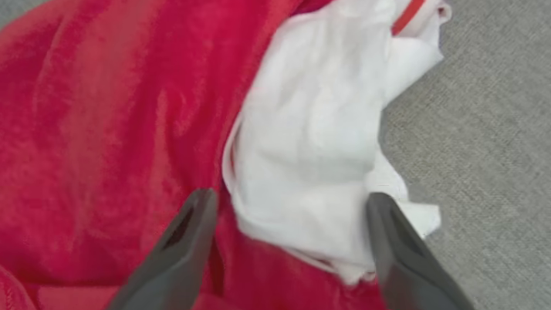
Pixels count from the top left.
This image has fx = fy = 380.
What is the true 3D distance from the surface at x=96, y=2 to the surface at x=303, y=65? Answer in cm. About 8.2 cm.
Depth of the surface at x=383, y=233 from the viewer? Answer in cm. About 8.9 cm.
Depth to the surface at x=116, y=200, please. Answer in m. About 0.124 m.
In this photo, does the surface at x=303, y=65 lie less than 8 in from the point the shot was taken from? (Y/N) Y.
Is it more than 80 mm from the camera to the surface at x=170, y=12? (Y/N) Y.
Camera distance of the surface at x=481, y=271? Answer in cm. About 13.9 cm.
